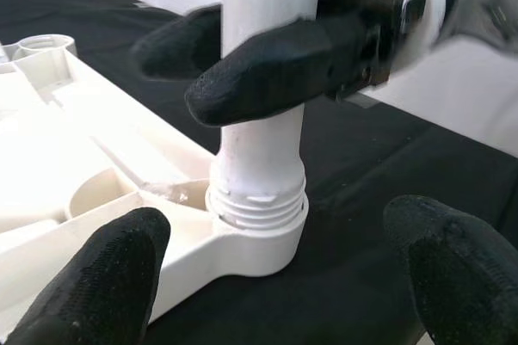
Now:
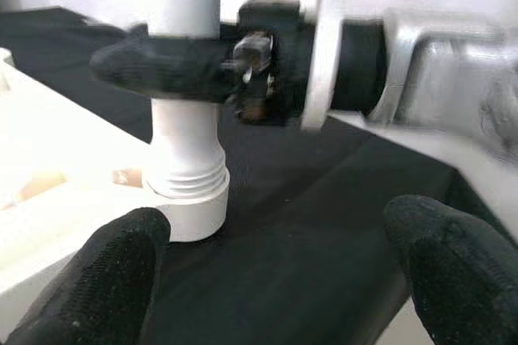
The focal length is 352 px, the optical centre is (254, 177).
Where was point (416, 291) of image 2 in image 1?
on the gripper
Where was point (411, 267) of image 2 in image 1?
on the gripper
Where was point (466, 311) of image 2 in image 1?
on the gripper
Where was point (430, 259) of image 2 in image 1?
on the gripper
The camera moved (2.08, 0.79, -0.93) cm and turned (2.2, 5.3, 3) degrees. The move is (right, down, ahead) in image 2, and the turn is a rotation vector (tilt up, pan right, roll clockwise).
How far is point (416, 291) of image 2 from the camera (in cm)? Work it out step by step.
In image 1: it moves with the camera, so can't triangulate
Depth by eye ~ 8.5 cm
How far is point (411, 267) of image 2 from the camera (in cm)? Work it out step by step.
In image 1: it moves with the camera, so can't triangulate
Depth by eye ~ 8.5 cm
